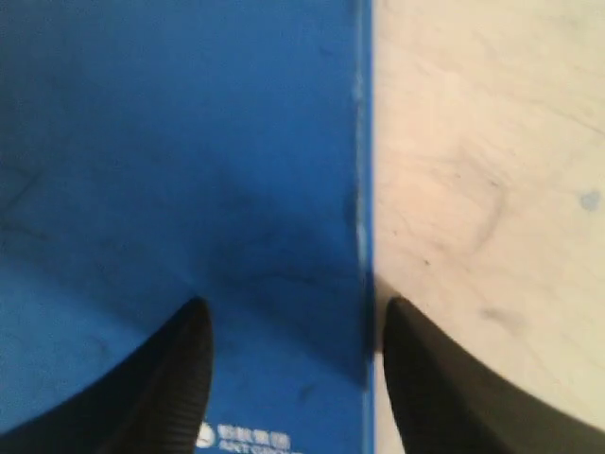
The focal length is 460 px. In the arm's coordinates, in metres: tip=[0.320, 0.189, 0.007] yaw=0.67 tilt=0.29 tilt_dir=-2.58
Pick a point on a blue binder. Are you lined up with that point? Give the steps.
Blue binder: at (235, 265)
Going straight down, the gripper lands at: (299, 329)
Offset right in the image ≈ -0.018 m
Offset up in the image ≈ 0.016 m
Image right, in the arm's axes = (cos(yaw), sin(yaw)) = (cos(0.67), sin(0.67)) = (0.784, 0.621)
Image up, in the arm's axes = (-sin(yaw), cos(yaw)) = (-0.621, 0.784)
Move = offset right × image right + offset up × image up = -0.018 × (0.784, 0.621) + 0.016 × (-0.621, 0.784) = (-0.024, 0.001) m
New position = tip + move = (0.320, 0.189) + (-0.024, 0.001) = (0.296, 0.190) m
Distance to move = √((-0.024)² + 0.001²) = 0.024 m
Lined up (within 0.02 m)? 0.024 ≥ 0.02, so no
